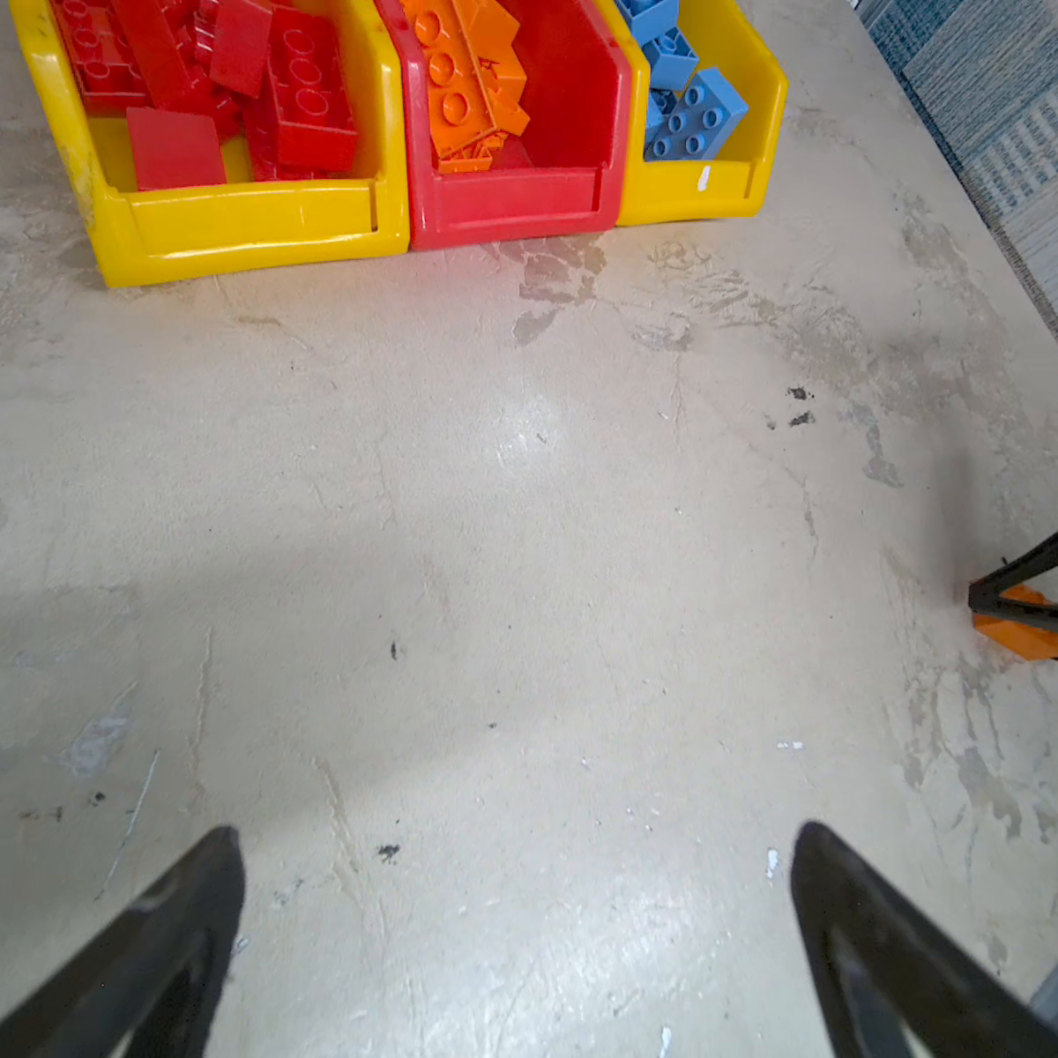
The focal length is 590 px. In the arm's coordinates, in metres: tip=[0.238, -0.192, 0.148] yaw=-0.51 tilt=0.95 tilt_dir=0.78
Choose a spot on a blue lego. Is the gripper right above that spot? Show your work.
Blue lego: at (711, 108)
Spot straight below the gripper: (383, 821)
Error right in the image ~ 0.137 m
Error up in the image ~ 0.335 m
Image right, in the arm's axes = (cos(yaw), sin(yaw)) = (cos(-0.51), sin(-0.51)) = (0.873, -0.488)
Image up, in the arm's axes = (-sin(yaw), cos(yaw)) = (0.488, 0.873)
Move = error right * image right + error up * image up = 0.137 * (0.873, -0.488) + 0.335 * (0.488, 0.873) = (0.283, 0.226) m
Target = tip + move = (0.238, -0.192) + (0.283, 0.226) = (0.521, 0.034) m
Distance to move = sqrt(0.283**2 + 0.226**2) = 0.362 m
Lined up (within 0.02 m)? 0.362 >= 0.02, so no
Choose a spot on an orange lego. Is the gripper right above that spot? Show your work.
Orange lego: at (1028, 644)
Spot straight below the gripper: (383, 821)
Error right in the image ~ 0.375 m
Error up in the image ~ 0.086 m
Image right, in the arm's axes = (cos(yaw), sin(yaw)) = (cos(-0.51), sin(-0.51)) = (0.873, -0.488)
Image up, in the arm's axes = (-sin(yaw), cos(yaw)) = (0.488, 0.873)
Move = error right * image right + error up * image up = 0.375 * (0.873, -0.488) + 0.086 * (0.488, 0.873) = (0.369, -0.108) m
Target = tip + move = (0.238, -0.192) + (0.369, -0.108) = (0.607, -0.300) m
Distance to move = sqrt(0.369**2 + (-0.108)**2) = 0.384 m
Lined up (within 0.02 m)? 0.384 >= 0.02, so no
